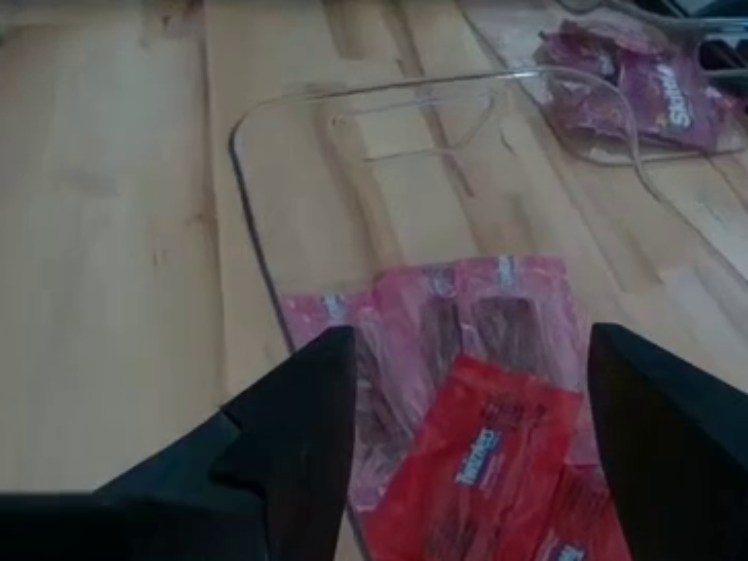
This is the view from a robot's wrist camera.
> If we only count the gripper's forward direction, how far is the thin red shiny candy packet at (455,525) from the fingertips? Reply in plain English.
8.8 cm ahead.
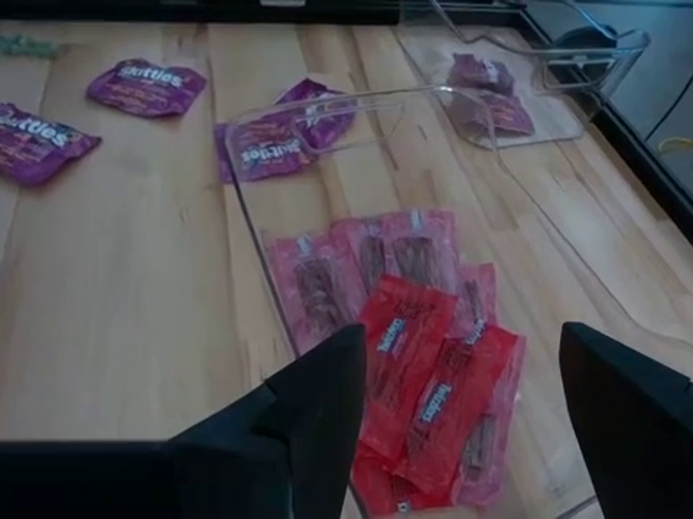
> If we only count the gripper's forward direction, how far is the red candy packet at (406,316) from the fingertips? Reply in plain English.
17.1 cm ahead.
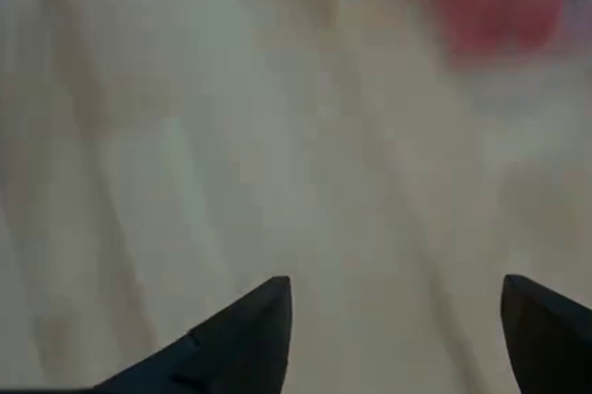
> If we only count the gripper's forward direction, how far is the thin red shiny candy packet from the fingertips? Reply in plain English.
15.7 cm ahead.
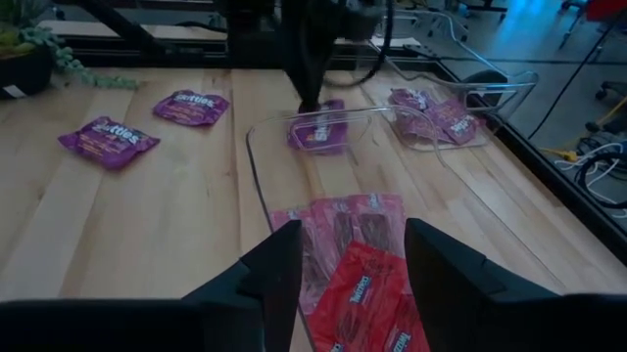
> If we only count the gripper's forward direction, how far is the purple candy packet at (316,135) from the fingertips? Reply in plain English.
32.2 cm ahead.
